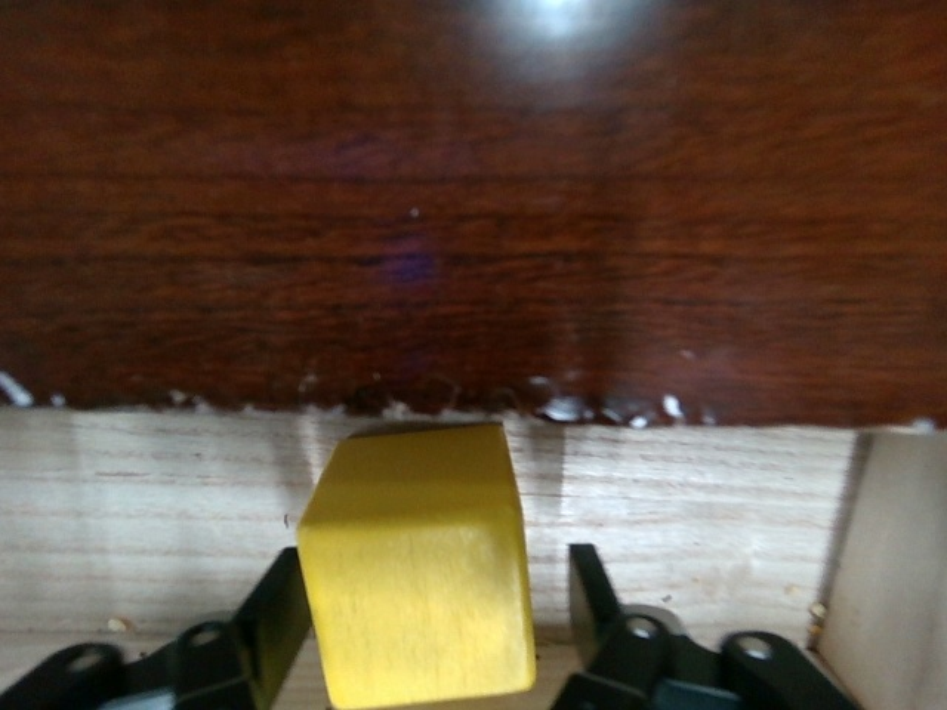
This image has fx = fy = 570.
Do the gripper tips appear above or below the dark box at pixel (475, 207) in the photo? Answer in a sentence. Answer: The gripper tips appear below the dark box at pixel (475, 207) in the photo.
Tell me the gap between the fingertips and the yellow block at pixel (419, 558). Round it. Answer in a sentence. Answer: From the fingertips, the distance to the yellow block at pixel (419, 558) comes to 0.05 meters.
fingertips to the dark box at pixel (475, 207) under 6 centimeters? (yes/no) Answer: no
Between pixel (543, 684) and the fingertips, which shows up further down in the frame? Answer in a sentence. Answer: Pixel (543, 684) is further down in the frame.
